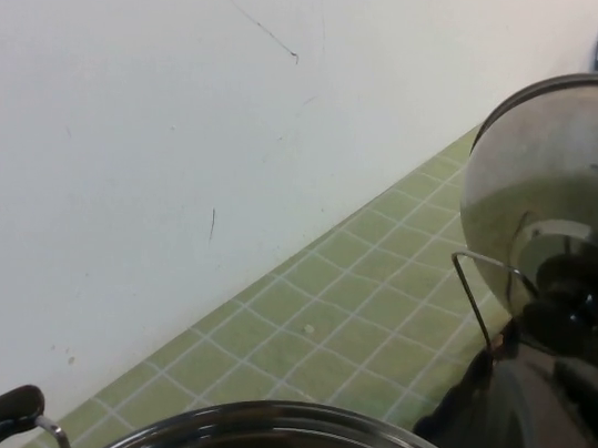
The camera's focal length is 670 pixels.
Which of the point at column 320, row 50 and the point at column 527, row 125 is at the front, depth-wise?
the point at column 527, row 125
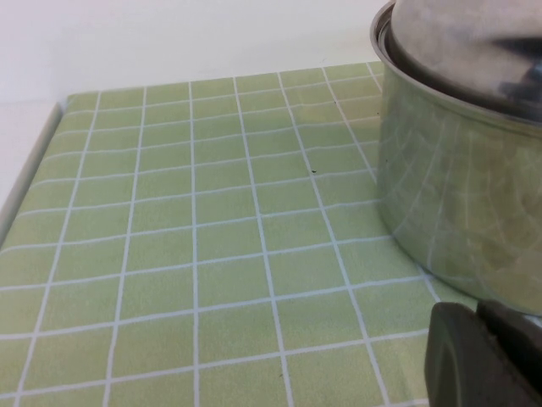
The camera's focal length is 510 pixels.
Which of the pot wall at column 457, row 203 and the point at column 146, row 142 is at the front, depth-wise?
the pot wall at column 457, row 203
